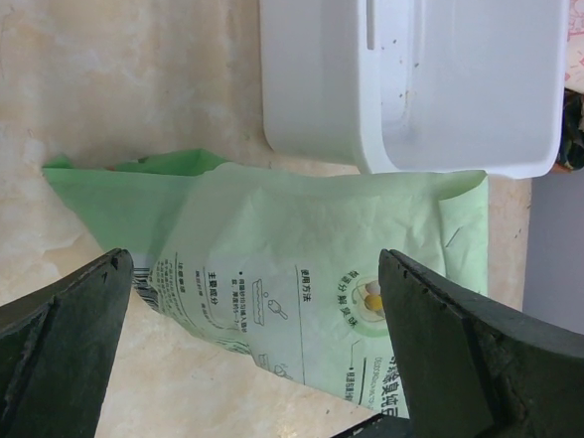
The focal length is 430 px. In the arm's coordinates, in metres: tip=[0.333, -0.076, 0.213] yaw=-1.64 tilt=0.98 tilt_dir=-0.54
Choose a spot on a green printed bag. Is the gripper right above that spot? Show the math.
Green printed bag: at (303, 265)
Spot straight below the gripper: (122, 229)
Offset right in the picture ≈ 0.055 m
Offset up in the picture ≈ -0.012 m
Picture right, in the arm's axes = (cos(yaw), sin(yaw)) = (cos(-1.64), sin(-1.64)) = (-0.069, -0.998)
Picture up, in the arm's axes = (-sin(yaw), cos(yaw)) = (0.998, -0.069)
Move = offset right * picture right + offset up * picture up = 0.055 * (-0.069, -0.998) + (-0.012) * (0.998, -0.069) = (-0.016, -0.054) m
Target = tip + move = (0.333, -0.076) + (-0.016, -0.054) = (0.317, -0.130) m
Length of the move = sqrt((-0.016)^2 + (-0.054)^2) = 0.056 m
Lined up (within 0.02 m)? 0.056 >= 0.02, so no
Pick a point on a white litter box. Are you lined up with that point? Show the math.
White litter box: at (412, 146)
Spot straight below the gripper: (122, 229)
Offset right in the picture ≈ 0.362 m
Offset up in the picture ≈ 0.077 m
Picture right, in the arm's axes = (cos(yaw), sin(yaw)) = (cos(-1.64), sin(-1.64)) = (-0.069, -0.998)
Picture up, in the arm's axes = (-sin(yaw), cos(yaw)) = (0.998, -0.069)
Move = offset right * picture right + offset up * picture up = 0.362 * (-0.069, -0.998) + 0.077 * (0.998, -0.069) = (0.052, -0.367) m
Target = tip + move = (0.333, -0.076) + (0.052, -0.367) = (0.385, -0.443) m
Length of the move = sqrt(0.052^2 + (-0.367)^2) = 0.371 m
Lined up (within 0.02 m)? 0.371 >= 0.02, so no
